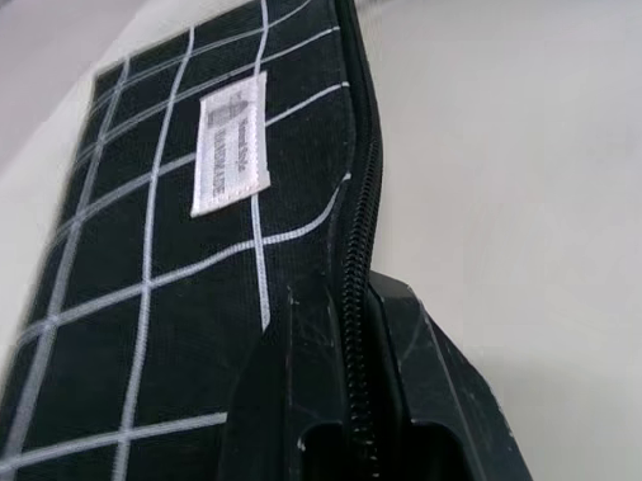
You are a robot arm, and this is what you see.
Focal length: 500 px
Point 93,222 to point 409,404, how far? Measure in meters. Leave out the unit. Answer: 0.137
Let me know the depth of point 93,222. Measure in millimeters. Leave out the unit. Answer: 164
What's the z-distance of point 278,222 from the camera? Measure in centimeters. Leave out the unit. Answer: 12.5
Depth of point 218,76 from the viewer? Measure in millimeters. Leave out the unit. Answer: 189
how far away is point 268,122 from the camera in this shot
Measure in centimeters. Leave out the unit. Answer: 15.2
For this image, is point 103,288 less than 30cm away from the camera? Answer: Yes.
